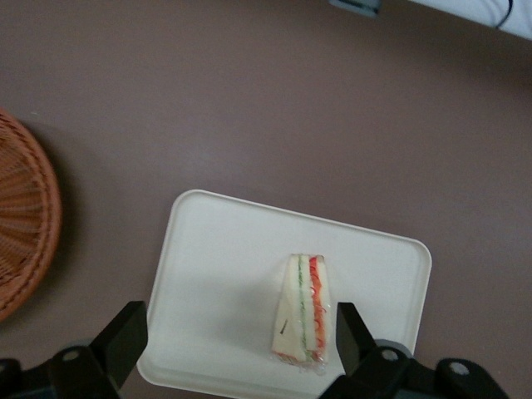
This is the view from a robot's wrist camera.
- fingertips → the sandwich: 10 in
